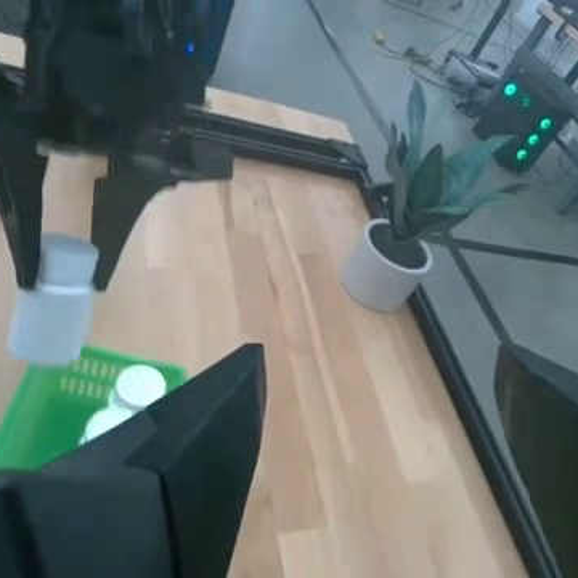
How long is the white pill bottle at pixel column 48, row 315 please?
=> 77 mm
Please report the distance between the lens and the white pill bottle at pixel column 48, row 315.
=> 291 mm
